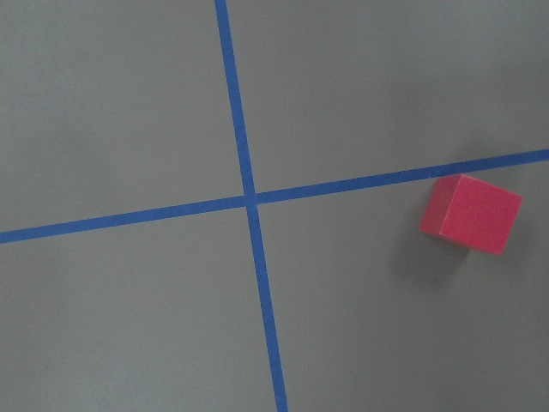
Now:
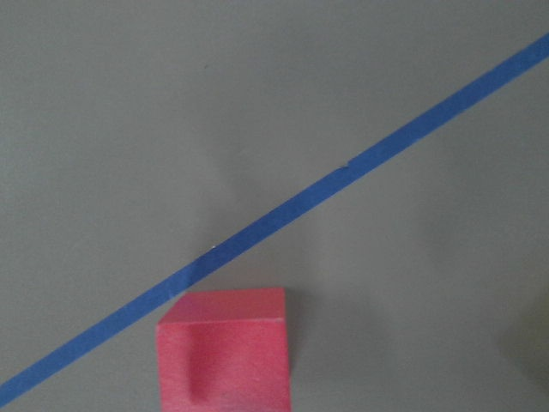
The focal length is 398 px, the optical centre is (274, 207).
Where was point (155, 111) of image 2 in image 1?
[466, 77]
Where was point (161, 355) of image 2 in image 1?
[457, 190]
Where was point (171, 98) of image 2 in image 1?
[477, 74]
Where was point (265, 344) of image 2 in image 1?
[508, 206]
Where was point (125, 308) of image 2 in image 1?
[401, 173]
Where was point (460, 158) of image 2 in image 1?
out of view
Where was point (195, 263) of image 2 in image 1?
[449, 165]
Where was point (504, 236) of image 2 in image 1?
out of view
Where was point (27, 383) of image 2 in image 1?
[327, 190]
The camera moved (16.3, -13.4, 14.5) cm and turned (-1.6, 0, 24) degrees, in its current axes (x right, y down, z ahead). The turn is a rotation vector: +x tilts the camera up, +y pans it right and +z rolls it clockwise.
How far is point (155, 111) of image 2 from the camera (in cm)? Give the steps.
In image 1: (466, 77)
Lens distortion: small
Corrected for the turn = (466, 77) rotated by (1.6, 0, -24) degrees = (396, -3)
Shift in x = 396 − 155 = 241 px
Pixels from centre = 396 − 274 = 122 px
Depth = (focal length × move right − pixels from centre × move ahead) / shift = (398 × 16.3 − 122 × 14.5) / 241 = (6487.4 − 1769) / 241 = 4718.4 / 241 = 19.6 cm
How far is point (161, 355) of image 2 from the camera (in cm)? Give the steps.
In image 1: (457, 190)
Lens distortion: small
Corrected for the turn = (457, 190) rotated by (1.6, 0, -24) degrees = (433, 106)
Shift in x = 433 − 161 = 272 px
Pixels from centre = 433 − 274 = 159 px
Depth = (focal length × move right − pixels from centre × move ahead) / shift = (398 × 16.3 − 159 × 14.5) / 272 = (6487.4 − 2305.5) / 272 = 4181.9 / 272 = 15.4 cm
